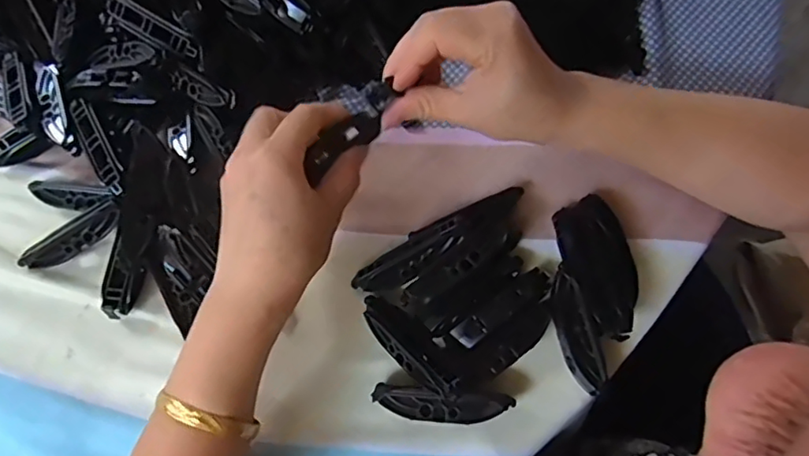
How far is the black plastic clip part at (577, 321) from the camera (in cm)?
34.5
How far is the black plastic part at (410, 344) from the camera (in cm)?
34.0
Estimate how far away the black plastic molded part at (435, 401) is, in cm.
32.8
